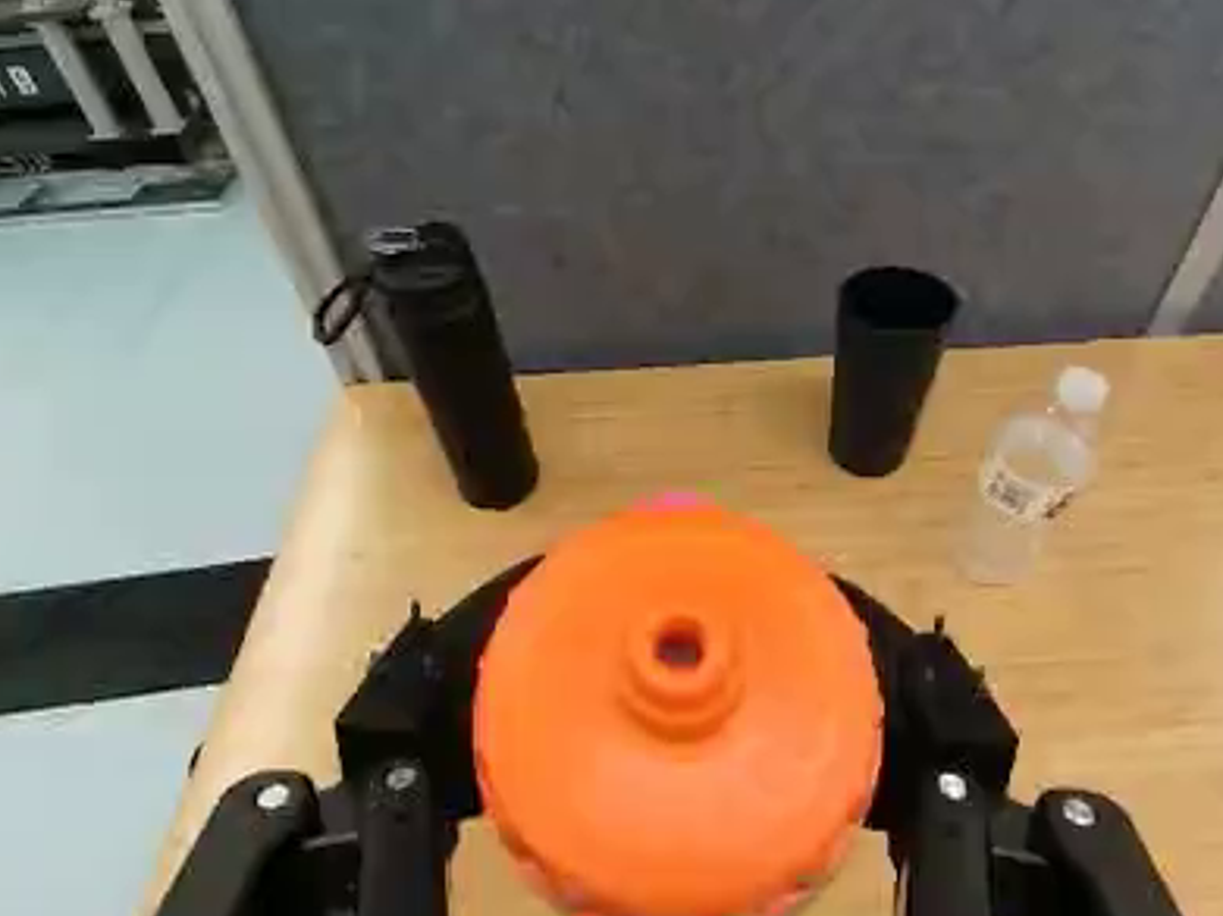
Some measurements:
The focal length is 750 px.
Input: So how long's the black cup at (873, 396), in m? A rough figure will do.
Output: 0.17 m.
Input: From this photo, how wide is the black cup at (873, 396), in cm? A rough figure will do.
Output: 8 cm.
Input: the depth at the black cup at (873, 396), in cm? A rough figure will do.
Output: 60 cm.
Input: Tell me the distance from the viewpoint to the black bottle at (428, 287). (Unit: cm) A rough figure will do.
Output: 49 cm.
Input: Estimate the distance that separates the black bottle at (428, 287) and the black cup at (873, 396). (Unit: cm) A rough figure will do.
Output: 34 cm.
